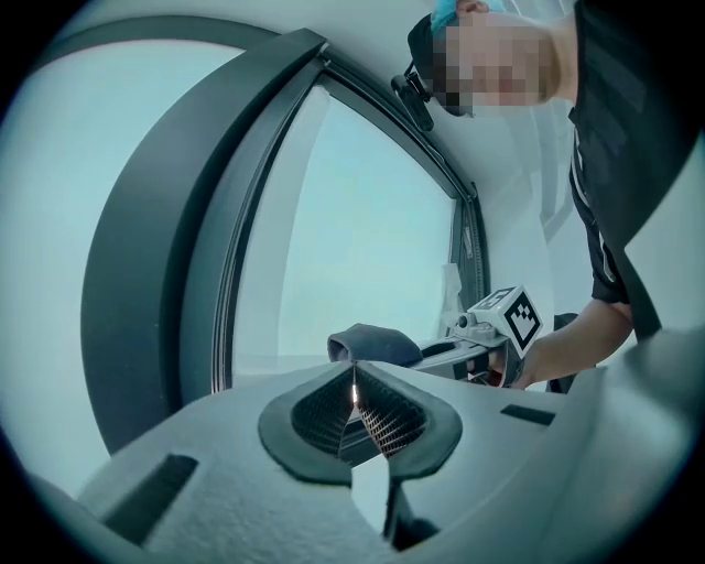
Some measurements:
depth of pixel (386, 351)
About 170 mm
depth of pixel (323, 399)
About 73 mm
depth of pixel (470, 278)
About 644 mm
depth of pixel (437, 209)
About 659 mm
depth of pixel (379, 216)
About 467 mm
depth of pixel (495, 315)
About 149 mm
